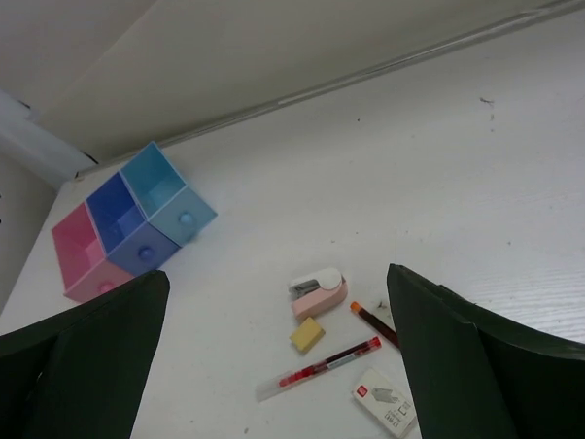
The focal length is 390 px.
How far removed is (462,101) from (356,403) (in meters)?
0.395

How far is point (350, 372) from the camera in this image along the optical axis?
37.3cm

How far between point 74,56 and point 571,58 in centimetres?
76.1

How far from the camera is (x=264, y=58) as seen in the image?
642 millimetres

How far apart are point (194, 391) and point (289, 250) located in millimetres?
199

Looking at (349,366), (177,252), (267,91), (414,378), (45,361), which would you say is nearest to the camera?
(45,361)

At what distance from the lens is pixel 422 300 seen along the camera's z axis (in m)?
0.111

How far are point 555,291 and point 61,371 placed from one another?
38.6 cm

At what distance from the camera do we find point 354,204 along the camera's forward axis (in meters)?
0.485

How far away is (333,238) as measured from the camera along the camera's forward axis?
0.469 metres

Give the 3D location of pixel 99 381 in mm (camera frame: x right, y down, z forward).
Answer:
(-49, 41, 95)

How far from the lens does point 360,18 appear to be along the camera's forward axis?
0.577 m

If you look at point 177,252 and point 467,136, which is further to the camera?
point 177,252

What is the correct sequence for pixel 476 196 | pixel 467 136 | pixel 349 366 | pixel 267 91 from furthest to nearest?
1. pixel 267 91
2. pixel 467 136
3. pixel 476 196
4. pixel 349 366

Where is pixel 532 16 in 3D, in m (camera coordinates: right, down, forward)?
(0.335, -0.283, 0.538)

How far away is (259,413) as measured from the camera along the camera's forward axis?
1.271 ft

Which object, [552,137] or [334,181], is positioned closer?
[552,137]

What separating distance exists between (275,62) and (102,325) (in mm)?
624

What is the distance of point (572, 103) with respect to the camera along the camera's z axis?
1.431 feet

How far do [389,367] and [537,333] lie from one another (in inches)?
12.01

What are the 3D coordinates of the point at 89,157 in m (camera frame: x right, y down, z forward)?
(-0.488, -0.149, 0.919)

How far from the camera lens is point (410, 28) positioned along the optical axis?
0.589 metres

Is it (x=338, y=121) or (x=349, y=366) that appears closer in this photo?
(x=349, y=366)
